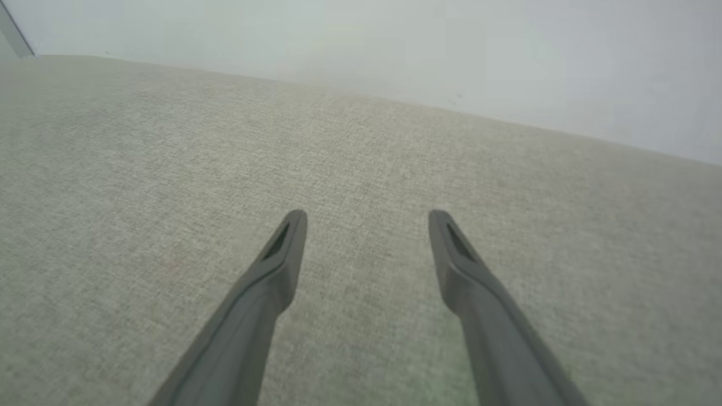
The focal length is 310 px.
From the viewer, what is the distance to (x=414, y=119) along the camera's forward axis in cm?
23.4

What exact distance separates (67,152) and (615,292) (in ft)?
1.021

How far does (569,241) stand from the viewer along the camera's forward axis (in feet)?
0.461

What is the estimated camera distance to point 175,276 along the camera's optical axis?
0.127 metres

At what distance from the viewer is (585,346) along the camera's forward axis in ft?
0.344

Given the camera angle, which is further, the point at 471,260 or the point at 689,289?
the point at 689,289

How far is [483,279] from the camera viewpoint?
3.12 inches

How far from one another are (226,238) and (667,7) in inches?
16.97

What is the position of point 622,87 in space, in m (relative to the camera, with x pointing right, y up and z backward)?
(0.290, 0.129, -0.329)

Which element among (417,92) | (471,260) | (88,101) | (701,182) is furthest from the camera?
(417,92)

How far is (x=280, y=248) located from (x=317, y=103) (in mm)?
188

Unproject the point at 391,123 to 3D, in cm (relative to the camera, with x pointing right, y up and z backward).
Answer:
(2.2, 5.9, -22.8)

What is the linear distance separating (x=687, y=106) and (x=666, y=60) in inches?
2.36

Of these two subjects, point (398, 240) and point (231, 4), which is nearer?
point (398, 240)

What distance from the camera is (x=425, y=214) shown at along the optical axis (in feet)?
0.499

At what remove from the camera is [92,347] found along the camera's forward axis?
0.106 metres

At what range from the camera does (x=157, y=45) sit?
540 millimetres

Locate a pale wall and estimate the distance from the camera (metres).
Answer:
(403,41), 0.386 metres
